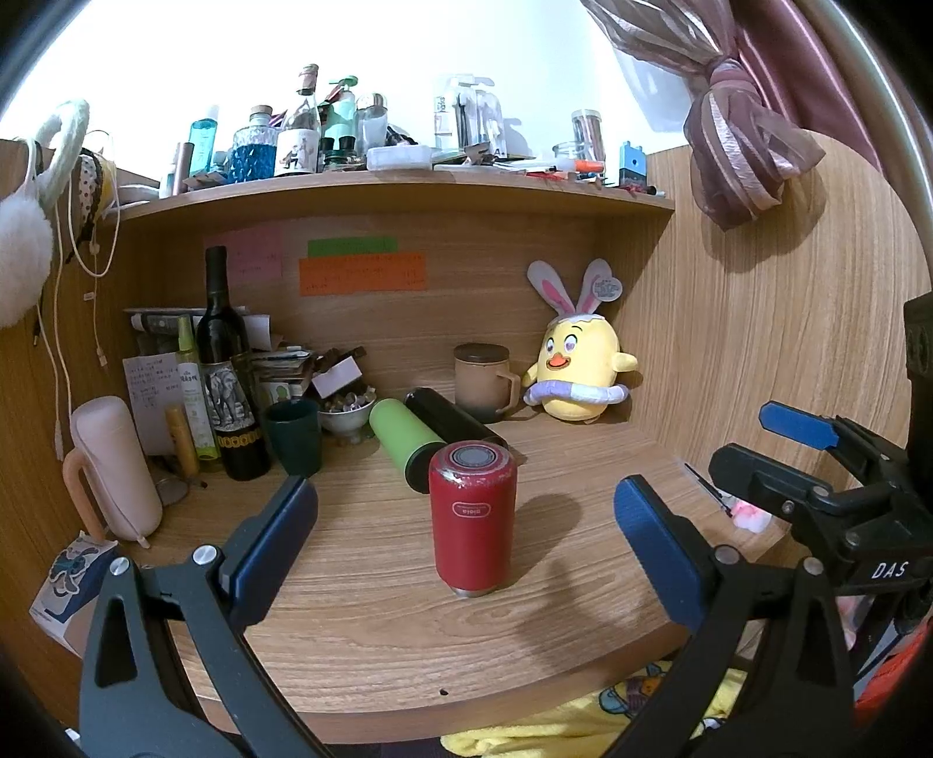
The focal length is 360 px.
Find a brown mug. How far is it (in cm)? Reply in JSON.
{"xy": [487, 390], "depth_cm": 55.6}
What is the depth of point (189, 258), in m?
0.442
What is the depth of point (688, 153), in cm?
35.1
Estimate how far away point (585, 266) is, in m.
0.633
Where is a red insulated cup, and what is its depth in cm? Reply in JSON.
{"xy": [471, 477], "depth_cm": 21.7}
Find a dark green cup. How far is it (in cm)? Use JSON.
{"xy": [293, 427], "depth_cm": 37.8}
